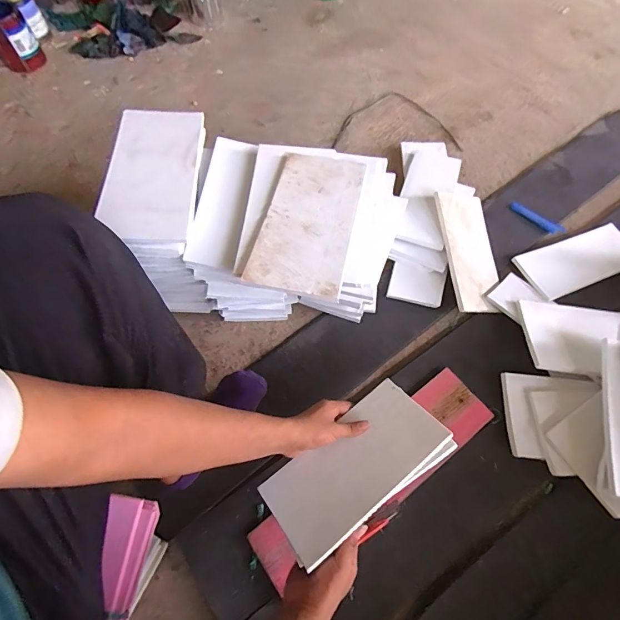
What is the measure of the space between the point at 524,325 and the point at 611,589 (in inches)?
17.41

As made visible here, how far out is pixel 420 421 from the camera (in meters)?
0.582

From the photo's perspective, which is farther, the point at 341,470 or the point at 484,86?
the point at 484,86

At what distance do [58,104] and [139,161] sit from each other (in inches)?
26.18

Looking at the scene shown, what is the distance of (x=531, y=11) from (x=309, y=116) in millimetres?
851

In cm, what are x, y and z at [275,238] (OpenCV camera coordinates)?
(-5.4, -11.2, 59.1)

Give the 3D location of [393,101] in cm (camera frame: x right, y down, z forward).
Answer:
(24.0, -59.9, 109.1)

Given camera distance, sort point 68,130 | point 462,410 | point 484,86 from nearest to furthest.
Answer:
point 462,410, point 68,130, point 484,86

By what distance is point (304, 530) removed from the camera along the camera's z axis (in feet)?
1.709

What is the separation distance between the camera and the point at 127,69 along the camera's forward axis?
1.105m

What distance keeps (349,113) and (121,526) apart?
3.543ft

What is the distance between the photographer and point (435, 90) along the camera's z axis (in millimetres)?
1106

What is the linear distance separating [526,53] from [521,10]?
18.6 centimetres

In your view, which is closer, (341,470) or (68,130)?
(341,470)

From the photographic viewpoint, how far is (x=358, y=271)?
2.090ft

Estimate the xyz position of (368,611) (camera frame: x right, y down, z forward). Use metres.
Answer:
(0.095, 0.490, 0.618)

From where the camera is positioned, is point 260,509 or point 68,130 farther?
point 68,130

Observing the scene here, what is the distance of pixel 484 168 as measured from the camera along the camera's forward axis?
1.007m

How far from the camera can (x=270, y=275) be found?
55.4 cm

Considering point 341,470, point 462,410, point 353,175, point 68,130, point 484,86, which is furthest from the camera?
point 484,86

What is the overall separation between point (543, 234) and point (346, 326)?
0.552m

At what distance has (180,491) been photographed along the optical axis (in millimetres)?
667

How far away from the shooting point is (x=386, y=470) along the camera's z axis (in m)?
0.546
